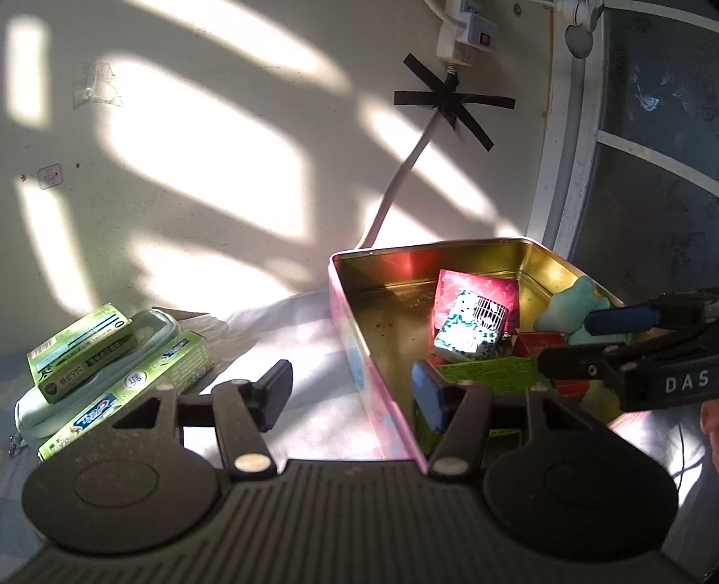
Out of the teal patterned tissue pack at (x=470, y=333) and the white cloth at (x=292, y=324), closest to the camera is the teal patterned tissue pack.
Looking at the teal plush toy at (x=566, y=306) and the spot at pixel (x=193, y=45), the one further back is the teal plush toy at (x=566, y=306).
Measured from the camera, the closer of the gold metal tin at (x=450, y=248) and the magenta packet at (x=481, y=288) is the magenta packet.
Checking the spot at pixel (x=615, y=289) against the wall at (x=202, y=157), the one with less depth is the wall at (x=202, y=157).
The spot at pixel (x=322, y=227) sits 42 centimeters from the camera.
